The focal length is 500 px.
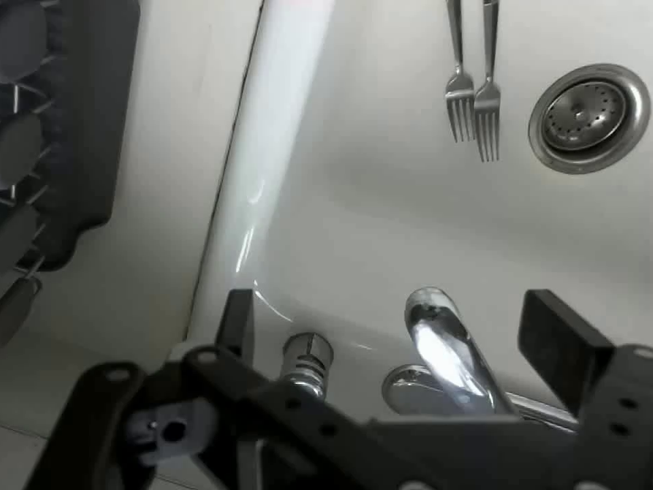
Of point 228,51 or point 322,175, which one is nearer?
point 228,51

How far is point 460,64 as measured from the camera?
1.673 ft

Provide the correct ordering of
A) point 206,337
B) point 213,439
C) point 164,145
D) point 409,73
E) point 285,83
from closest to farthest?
point 213,439
point 285,83
point 164,145
point 206,337
point 409,73

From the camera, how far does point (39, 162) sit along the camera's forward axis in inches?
12.98

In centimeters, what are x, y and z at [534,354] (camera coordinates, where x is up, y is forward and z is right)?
(-3.3, 15.6, 6.3)

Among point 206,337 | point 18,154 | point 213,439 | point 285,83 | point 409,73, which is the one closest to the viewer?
point 213,439

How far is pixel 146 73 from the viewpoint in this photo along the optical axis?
1.175ft

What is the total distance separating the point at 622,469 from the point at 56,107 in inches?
13.56

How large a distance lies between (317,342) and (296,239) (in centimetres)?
15.3

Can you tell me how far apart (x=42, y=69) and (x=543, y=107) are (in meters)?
0.47

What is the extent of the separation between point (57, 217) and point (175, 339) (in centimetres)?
16.0

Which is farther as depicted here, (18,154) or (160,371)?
(18,154)

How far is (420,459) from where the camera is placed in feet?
0.28

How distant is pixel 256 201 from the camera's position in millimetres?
384

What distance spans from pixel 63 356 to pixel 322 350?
0.26 meters

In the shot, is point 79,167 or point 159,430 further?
point 79,167

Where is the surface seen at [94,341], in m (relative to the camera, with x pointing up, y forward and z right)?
(-0.093, 0.469, -0.225)

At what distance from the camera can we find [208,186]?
15.41 inches

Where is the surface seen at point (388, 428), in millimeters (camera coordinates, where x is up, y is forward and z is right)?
(-35, 97, 12)

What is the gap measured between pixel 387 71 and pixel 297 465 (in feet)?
1.60

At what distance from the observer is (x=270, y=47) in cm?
33.1

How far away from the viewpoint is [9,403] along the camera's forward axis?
0.44 meters

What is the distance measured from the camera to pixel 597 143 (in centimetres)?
55.0
